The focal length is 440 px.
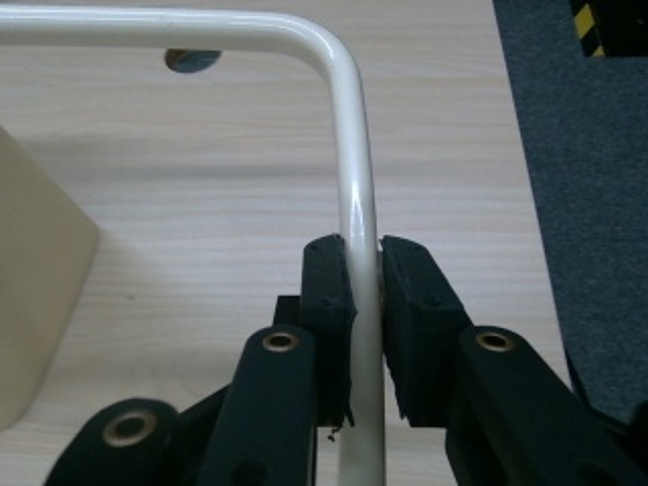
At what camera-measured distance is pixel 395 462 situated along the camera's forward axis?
21.8 centimetres

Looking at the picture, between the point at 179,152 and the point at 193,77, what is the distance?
3.02 inches

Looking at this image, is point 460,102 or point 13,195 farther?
point 460,102

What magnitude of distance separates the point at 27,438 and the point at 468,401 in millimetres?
262

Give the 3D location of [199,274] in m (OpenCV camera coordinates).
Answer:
(-0.077, 0.020, 0.274)

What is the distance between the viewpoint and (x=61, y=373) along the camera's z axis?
252 millimetres

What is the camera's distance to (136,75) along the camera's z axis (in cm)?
36.1

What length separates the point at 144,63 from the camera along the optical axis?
36.7 cm

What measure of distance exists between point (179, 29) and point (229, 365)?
0.173 m

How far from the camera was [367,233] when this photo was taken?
100 millimetres

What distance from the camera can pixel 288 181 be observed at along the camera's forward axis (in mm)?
301

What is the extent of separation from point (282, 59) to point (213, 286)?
198 mm

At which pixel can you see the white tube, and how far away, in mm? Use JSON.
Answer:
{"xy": [355, 173], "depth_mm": 107}

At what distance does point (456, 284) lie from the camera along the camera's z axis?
0.258 metres

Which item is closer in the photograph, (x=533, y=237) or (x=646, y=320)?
(x=533, y=237)

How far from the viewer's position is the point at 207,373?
246 mm

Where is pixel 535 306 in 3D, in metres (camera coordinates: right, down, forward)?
(0.120, 0.036, 0.248)

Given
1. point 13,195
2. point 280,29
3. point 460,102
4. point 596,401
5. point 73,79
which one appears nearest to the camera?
point 280,29
